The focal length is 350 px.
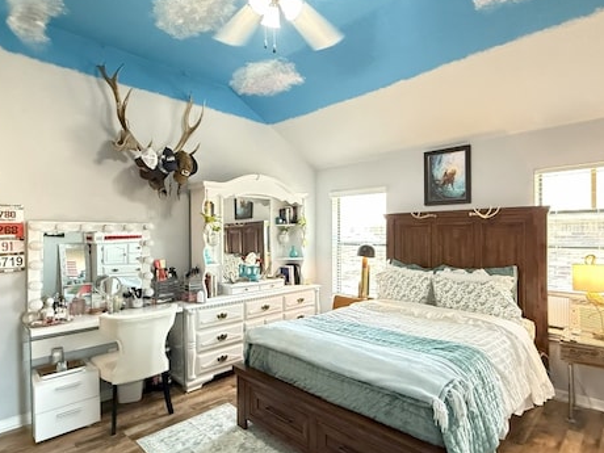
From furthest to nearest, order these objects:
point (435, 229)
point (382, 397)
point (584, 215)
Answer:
point (435, 229), point (584, 215), point (382, 397)

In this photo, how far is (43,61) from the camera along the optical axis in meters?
2.99

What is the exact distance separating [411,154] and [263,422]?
322 centimetres

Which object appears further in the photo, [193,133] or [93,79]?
[193,133]

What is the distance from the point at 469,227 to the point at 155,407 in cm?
341

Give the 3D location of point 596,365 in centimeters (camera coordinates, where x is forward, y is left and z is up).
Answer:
(250, -225, -106)

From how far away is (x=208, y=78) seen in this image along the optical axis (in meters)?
3.87

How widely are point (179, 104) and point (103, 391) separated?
290cm

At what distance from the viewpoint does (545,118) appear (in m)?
3.05

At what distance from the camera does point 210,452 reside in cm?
235

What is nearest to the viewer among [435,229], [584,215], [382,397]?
[382,397]

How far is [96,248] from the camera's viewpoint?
322 cm

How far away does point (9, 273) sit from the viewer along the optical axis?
110 inches

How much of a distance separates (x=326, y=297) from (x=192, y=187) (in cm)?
244

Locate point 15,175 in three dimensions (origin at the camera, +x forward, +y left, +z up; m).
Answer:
(2.85, 2.25, 0.40)

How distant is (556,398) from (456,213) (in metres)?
1.93

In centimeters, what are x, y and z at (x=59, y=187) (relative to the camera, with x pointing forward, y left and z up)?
(306, 205, 33)

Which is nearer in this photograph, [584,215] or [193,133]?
[584,215]

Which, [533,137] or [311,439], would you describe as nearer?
[311,439]

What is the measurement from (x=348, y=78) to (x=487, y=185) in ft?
5.84

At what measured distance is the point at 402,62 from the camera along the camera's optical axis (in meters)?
3.04

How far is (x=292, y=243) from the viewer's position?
4.67 metres

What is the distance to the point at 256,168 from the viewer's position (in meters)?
4.50
